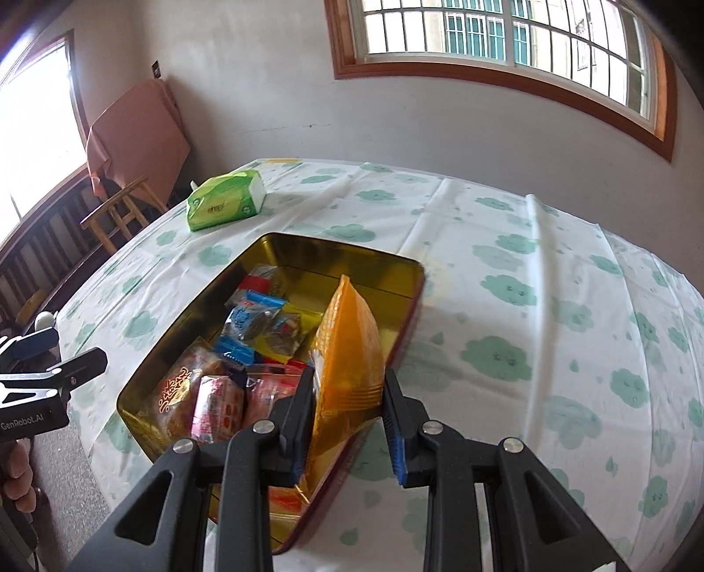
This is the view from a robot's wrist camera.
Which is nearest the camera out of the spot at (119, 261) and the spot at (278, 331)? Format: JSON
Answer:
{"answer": "spot at (278, 331)"}
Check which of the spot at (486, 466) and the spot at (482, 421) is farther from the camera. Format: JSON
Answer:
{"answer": "spot at (482, 421)"}
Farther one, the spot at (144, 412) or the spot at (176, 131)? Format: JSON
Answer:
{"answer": "spot at (176, 131)"}
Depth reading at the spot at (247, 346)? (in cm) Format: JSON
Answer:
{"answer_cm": 19.5}
